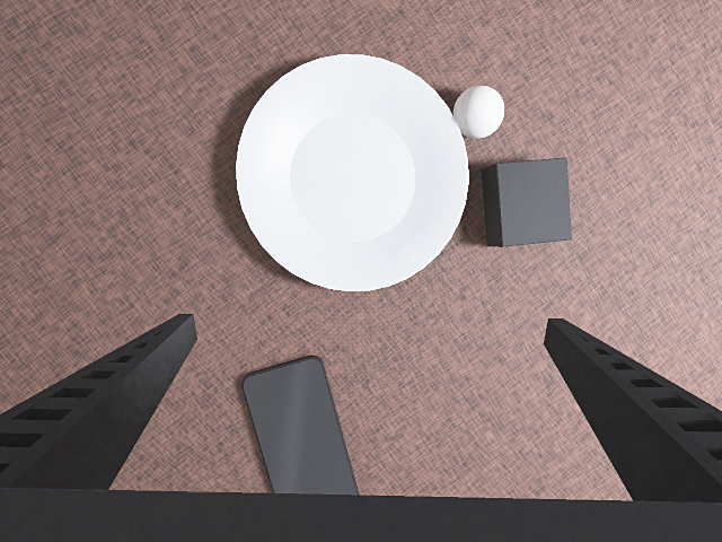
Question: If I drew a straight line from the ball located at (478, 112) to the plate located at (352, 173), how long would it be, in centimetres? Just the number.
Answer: 11.6

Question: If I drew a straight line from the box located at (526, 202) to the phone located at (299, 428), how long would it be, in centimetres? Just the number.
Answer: 28.0

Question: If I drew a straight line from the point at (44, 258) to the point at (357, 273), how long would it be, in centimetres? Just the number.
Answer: 26.0

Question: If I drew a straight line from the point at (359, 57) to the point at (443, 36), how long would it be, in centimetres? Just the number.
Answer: 8.8

